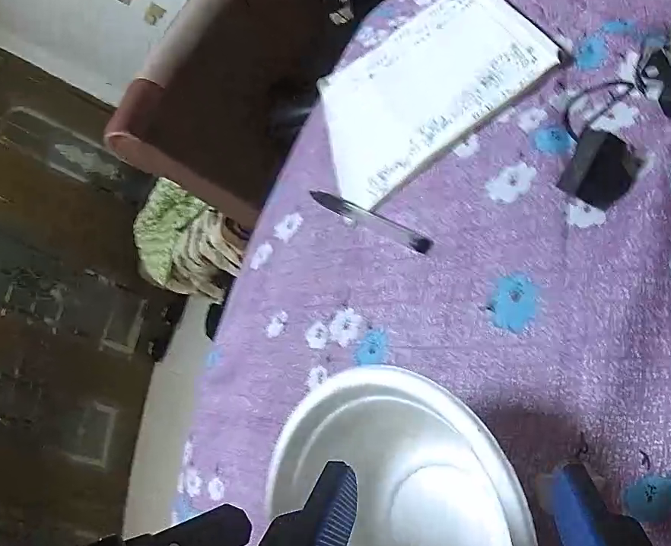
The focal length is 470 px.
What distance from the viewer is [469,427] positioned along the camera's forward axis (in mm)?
122

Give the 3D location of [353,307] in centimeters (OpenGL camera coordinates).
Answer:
(1.0, -2.0, -27.1)

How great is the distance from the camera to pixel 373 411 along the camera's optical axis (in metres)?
0.17

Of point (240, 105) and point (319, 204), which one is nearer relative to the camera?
point (319, 204)

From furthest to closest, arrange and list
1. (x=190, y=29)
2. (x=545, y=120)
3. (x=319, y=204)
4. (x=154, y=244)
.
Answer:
(x=154, y=244) > (x=190, y=29) > (x=319, y=204) > (x=545, y=120)

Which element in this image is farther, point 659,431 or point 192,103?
point 192,103

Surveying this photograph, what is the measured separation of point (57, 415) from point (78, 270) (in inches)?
36.22

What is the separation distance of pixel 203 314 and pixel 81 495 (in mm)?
1591

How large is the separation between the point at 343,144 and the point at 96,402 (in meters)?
3.05

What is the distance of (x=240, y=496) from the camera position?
0.28 m

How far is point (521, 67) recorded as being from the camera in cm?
24.3

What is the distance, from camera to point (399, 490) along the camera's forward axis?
0.18m

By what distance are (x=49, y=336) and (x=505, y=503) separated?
3.18m

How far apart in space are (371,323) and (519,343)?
0.305 ft

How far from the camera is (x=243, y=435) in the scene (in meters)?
0.30

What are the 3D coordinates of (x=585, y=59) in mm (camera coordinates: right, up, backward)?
(125, 122, -210)

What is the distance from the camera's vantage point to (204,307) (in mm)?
2556

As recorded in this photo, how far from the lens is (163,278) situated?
2228mm

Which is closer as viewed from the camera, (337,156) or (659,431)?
(659,431)

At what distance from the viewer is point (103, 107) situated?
2.85 m

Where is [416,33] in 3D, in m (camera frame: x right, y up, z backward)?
(0.056, 0.205, -0.358)

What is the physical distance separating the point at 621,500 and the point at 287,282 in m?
0.26

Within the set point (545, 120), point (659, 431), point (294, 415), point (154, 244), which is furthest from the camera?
point (154, 244)
